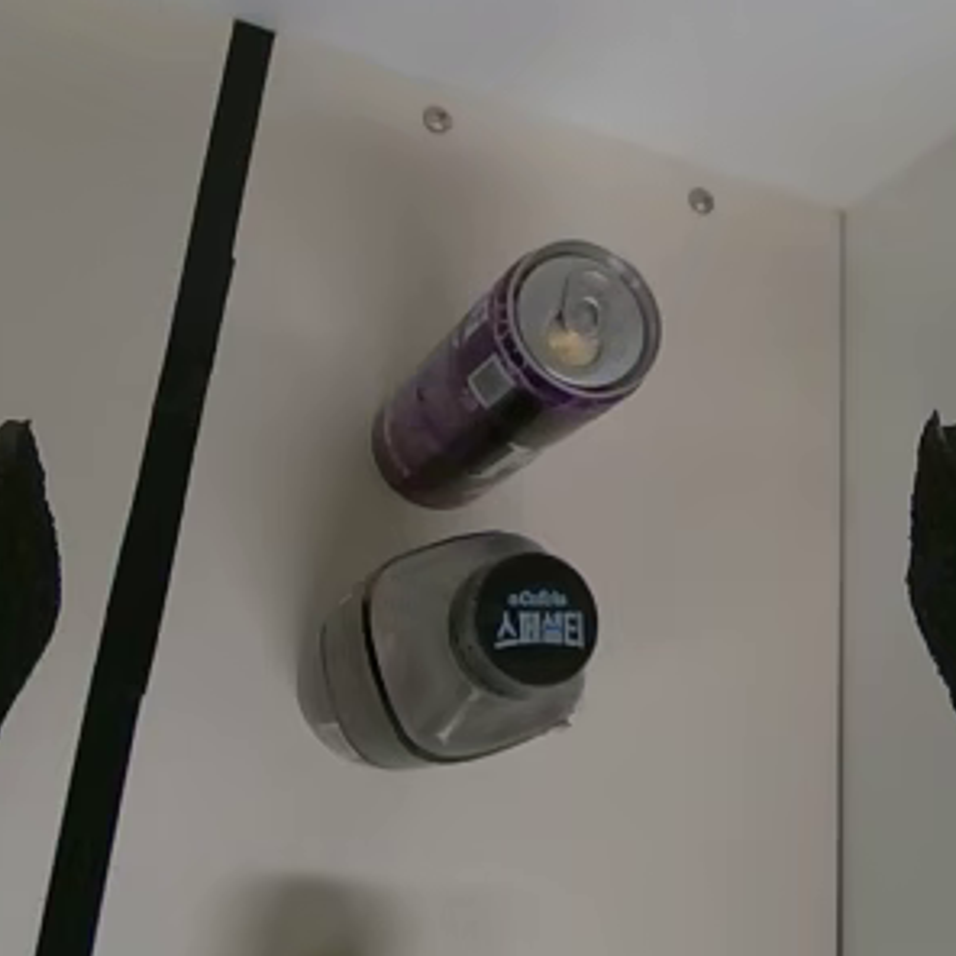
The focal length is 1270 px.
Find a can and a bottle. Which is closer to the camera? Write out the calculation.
Can: pixel (553, 343), depth ≈ 40.2 cm
Bottle: pixel (453, 657), depth ≈ 35.8 cm
Comparison: 35.8 < 40.2
Closer to the camera: bottle
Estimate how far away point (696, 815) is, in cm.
53.0
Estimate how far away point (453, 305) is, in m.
0.562
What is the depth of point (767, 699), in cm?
56.2
